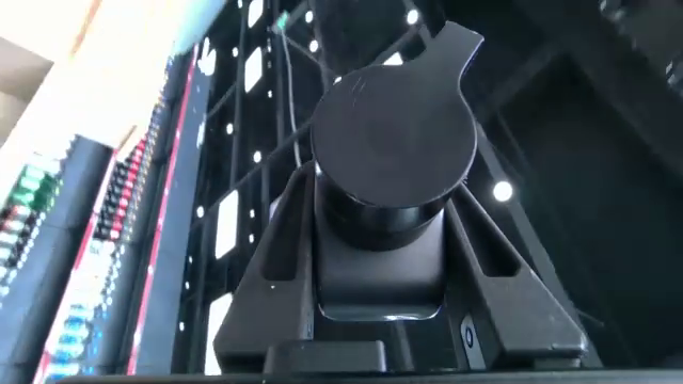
**Question:** am i right that the spot at column 56, row 49 is further from camera than the spot at column 137, row 89
**Answer:** No.

**Question:** The spot at column 33, row 122 vs the spot at column 153, row 76, which is nearer the lens? Answer in a sentence.
**Answer:** Of the spot at column 33, row 122 and the spot at column 153, row 76, the shallower in depth is the spot at column 33, row 122.

**Question:** The spot at column 137, row 89 to the spot at column 56, row 49, how far (millimetres)? Answer in a sentence.
**Answer:** The distance of the spot at column 137, row 89 from the spot at column 56, row 49 is about 238 mm.

**Question:** I need the actual distance from the spot at column 153, row 76 to the spot at column 33, row 122, not the on-screen one. Use millimetres. Answer in a sentence.
**Answer:** As the crow flies, the spot at column 153, row 76 to the spot at column 33, row 122 is 465 mm.

